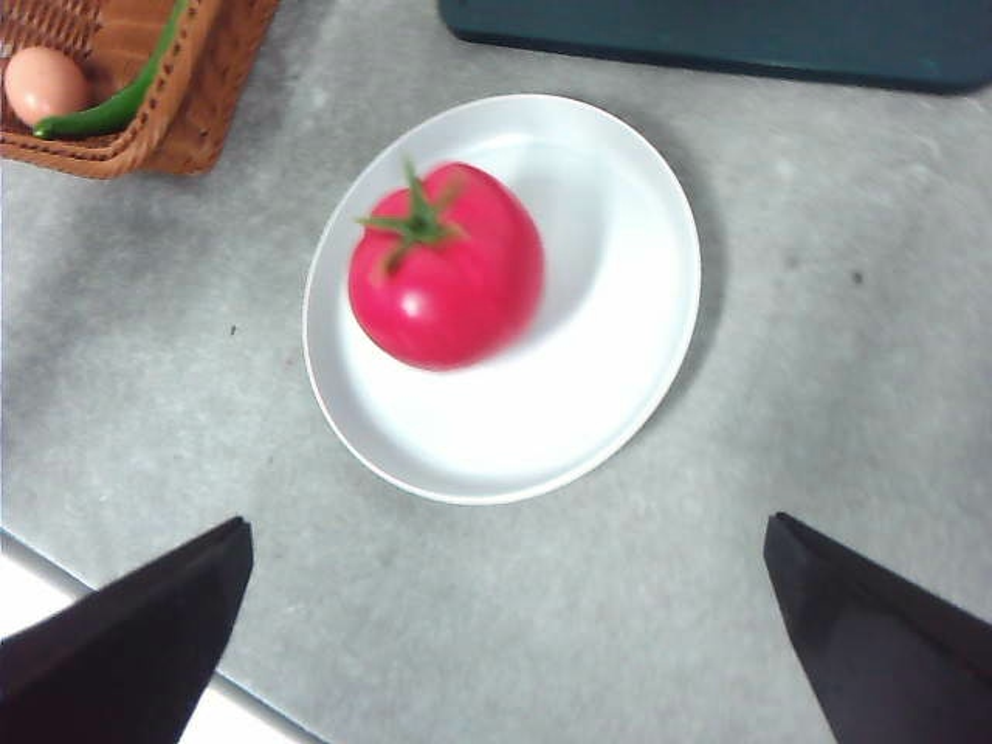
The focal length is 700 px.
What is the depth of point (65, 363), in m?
0.416
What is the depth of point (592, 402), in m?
0.293
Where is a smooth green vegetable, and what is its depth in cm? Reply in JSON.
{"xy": [109, 117], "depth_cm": 38.1}
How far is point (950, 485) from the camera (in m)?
0.244
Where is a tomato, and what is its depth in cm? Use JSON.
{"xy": [445, 275], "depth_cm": 25.2}
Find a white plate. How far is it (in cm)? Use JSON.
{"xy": [501, 430], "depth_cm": 30.5}
